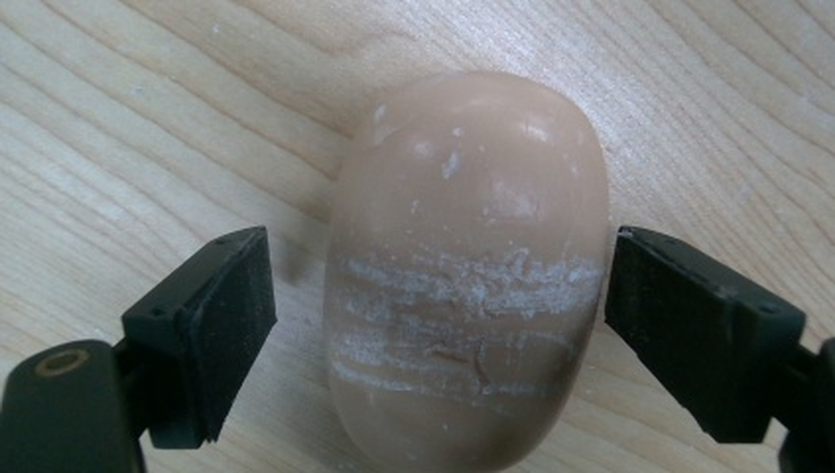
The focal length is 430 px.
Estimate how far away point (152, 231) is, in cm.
10.2
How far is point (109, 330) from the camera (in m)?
0.110
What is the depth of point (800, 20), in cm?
8.8
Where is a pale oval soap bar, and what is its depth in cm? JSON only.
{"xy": [471, 221], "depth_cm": 6.7}
